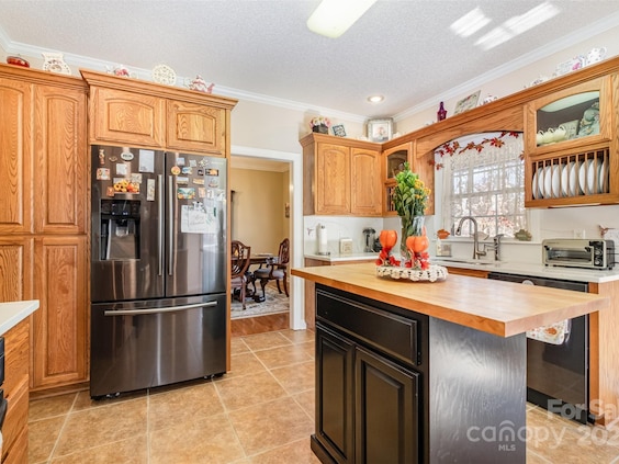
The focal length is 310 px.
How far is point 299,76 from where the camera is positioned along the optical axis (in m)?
3.23

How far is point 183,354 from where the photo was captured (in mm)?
2500

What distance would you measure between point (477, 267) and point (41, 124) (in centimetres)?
355

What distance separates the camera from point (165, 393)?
246cm

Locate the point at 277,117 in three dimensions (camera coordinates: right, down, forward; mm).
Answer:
(-393, -1395, 3855)

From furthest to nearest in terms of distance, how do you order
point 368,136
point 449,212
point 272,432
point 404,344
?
point 368,136, point 449,212, point 272,432, point 404,344

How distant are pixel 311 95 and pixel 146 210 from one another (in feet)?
7.67

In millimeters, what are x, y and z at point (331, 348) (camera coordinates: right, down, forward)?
(115, 589, 1591)

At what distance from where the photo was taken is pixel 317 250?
408 centimetres

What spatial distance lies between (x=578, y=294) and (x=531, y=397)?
171 centimetres

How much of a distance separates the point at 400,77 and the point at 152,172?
8.46 feet

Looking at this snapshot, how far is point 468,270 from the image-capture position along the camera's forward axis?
9.00 feet

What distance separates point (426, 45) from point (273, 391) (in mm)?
3137

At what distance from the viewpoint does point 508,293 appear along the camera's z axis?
3.87 feet

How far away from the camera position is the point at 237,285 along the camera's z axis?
520 cm

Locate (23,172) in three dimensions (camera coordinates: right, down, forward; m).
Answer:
(-2.04, -0.42, 2.25)

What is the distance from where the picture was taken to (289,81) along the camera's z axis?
11.0 feet

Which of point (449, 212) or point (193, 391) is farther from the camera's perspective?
point (449, 212)

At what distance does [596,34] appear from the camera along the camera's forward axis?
8.15ft

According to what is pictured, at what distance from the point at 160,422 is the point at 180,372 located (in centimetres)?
45

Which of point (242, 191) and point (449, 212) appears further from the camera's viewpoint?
point (242, 191)

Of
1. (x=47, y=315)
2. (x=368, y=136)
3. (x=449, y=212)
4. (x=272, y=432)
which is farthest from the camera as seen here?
(x=368, y=136)

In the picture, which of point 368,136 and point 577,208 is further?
point 368,136
